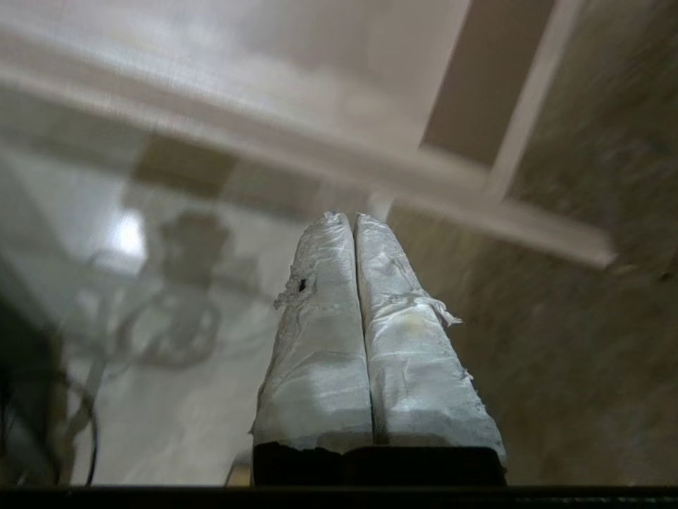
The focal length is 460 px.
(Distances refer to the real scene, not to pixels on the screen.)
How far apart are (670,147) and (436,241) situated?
11.02 inches

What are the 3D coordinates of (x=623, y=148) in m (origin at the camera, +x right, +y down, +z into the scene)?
(0.234, -0.087, 0.388)

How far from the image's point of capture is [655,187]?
355 millimetres

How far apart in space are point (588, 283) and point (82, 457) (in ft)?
2.343

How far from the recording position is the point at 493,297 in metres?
0.488

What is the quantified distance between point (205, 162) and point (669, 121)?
1.630 feet

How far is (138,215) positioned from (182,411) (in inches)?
12.07

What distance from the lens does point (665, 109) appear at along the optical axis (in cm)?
36.3

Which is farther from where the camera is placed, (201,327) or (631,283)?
(201,327)

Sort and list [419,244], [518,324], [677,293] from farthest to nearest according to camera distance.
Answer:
[419,244], [518,324], [677,293]

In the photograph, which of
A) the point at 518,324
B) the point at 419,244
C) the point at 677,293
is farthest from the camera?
the point at 419,244

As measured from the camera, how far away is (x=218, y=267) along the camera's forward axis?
2.120 ft

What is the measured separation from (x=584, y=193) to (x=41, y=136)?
1.987 ft

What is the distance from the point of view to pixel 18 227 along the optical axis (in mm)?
559

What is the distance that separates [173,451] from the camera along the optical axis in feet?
2.273

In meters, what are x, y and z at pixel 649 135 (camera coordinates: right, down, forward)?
(0.243, -0.094, 0.370)

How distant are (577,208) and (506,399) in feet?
0.619

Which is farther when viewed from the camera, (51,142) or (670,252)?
(51,142)

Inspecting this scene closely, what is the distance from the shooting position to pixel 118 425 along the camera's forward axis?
2.158 ft

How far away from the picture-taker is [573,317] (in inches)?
15.54

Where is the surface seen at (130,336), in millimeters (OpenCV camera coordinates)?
(-300, 117, 635)

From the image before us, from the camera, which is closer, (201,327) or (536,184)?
(536,184)

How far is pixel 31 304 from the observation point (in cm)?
58.5
